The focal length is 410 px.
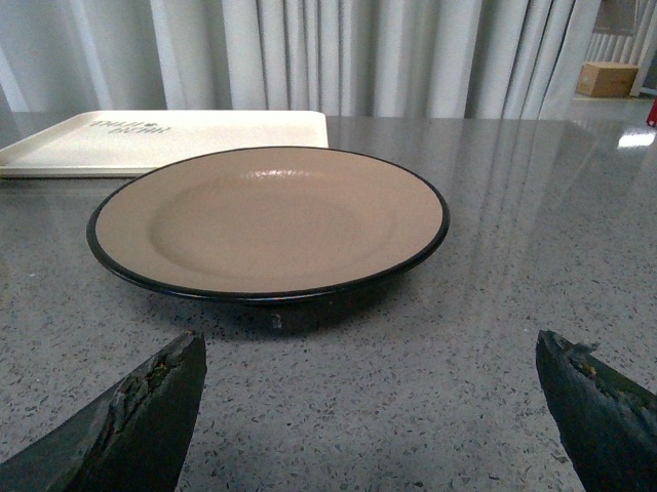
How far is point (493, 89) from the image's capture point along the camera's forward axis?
26.37 inches

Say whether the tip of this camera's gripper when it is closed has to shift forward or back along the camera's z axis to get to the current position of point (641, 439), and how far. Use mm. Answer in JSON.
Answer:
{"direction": "back", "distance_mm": 30}

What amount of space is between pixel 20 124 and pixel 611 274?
790 mm

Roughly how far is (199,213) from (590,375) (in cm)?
26.5

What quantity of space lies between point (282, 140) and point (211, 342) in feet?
1.272

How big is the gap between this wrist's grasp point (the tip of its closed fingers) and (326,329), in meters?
0.131

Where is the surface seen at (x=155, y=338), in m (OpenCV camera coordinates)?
(-0.095, 0.048, 0.223)

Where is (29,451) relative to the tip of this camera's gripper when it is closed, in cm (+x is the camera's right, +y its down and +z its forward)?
(-5.4, 0.9, -3.8)

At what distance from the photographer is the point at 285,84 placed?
67.5 cm

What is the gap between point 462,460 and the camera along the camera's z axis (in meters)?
0.163

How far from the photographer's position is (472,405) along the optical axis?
18.6 centimetres

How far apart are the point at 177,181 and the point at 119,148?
0.279m

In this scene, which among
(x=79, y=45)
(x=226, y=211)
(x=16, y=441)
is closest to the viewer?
(x=16, y=441)

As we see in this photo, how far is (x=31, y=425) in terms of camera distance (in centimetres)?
17.6

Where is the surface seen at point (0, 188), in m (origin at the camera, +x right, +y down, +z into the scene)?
(-0.331, -0.063, 0.408)

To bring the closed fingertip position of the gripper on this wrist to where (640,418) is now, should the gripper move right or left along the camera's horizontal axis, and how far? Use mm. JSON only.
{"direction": "right", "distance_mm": 46}

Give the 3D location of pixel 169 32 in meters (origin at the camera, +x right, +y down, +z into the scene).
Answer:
(-0.246, -0.340, 0.628)

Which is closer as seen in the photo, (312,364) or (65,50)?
(312,364)

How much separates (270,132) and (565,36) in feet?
1.554

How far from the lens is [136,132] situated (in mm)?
582

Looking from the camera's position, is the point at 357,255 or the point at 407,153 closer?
the point at 357,255

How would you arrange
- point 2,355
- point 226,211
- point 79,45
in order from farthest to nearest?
1. point 79,45
2. point 226,211
3. point 2,355

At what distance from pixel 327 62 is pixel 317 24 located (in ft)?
0.185

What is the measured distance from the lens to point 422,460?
0.536 ft

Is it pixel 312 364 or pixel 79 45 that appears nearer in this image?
pixel 312 364

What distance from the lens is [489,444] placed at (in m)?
0.169

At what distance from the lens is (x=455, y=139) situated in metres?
0.577
